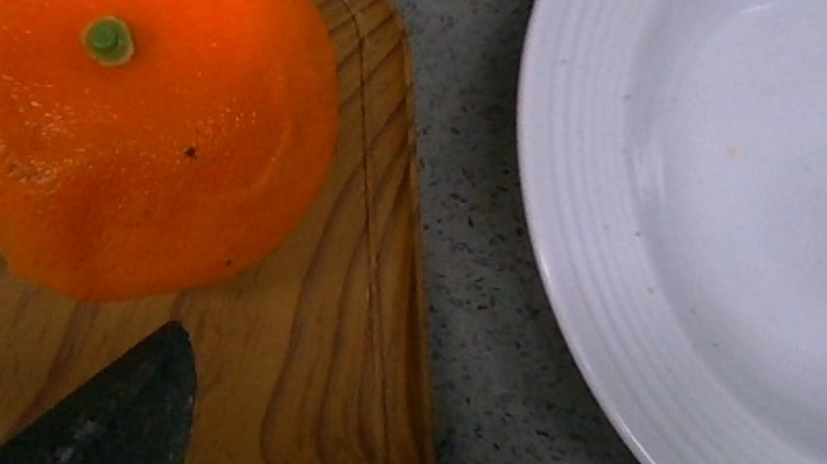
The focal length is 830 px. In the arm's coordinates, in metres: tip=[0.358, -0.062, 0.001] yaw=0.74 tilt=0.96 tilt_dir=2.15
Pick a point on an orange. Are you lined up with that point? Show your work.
Orange: pixel (148, 172)
Spot straight below the gripper: (399, 455)
Error right in the picture ~ -0.054 m
Error up in the picture ~ 0.033 m
Picture right, in the arm's axes = (cos(yaw), sin(yaw)) = (cos(0.74), sin(0.74)) = (0.738, 0.674)
Picture up, in the arm's axes = (-sin(yaw), cos(yaw)) = (-0.674, 0.738)
Move = error right * picture right + error up * picture up = -0.054 * (0.738, 0.674) + 0.033 * (-0.674, 0.738) = (-0.062, -0.012) m
New position = tip + move = (0.358, -0.062) + (-0.062, -0.012) = (0.296, -0.074) m
Distance to move = sqrt((-0.062)**2 + (-0.012)**2) = 0.063 m
Lined up (within 0.02 m)? 0.063 >= 0.02, so no
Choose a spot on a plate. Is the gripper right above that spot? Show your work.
Plate: pixel (819, 79)
Spot straight below the gripper: (399, 455)
Error right in the picture ~ 0.122 m
Error up in the picture ~ 0.114 m
Picture right, in the arm's axes = (cos(yaw), sin(yaw)) = (cos(0.74), sin(0.74)) = (0.738, 0.674)
Picture up, in the arm's axes = (-sin(yaw), cos(yaw)) = (-0.674, 0.738)
Move = error right * picture right + error up * picture up = 0.122 * (0.738, 0.674) + 0.114 * (-0.674, 0.738) = (0.013, 0.166) m
New position = tip + move = (0.358, -0.062) + (0.013, 0.166) = (0.371, 0.104) m
Distance to move = sqrt(0.013**2 + 0.166**2) = 0.167 m
Lined up (within 0.02 m)? 0.167 >= 0.02, so no
